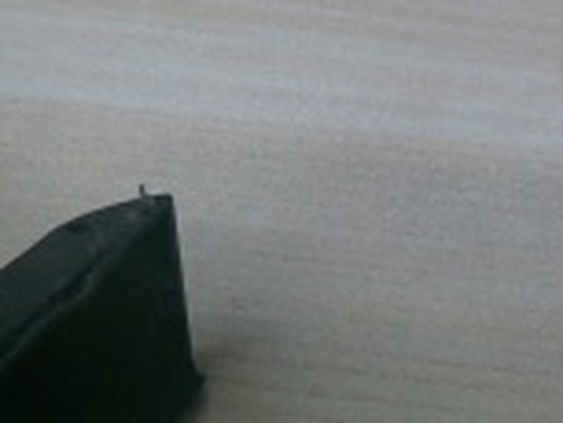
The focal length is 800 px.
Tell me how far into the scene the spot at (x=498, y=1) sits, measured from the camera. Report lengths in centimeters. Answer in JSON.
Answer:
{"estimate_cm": 11.9}
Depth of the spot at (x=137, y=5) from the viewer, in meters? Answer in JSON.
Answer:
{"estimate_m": 0.133}
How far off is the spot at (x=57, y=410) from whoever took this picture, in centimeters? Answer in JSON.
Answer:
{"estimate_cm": 7.0}
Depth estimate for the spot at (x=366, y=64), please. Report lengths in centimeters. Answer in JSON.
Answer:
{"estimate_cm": 11.9}
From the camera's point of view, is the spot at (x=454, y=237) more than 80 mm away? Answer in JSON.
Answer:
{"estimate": true}
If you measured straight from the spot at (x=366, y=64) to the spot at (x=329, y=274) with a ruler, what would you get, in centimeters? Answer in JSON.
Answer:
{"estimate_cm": 3.3}
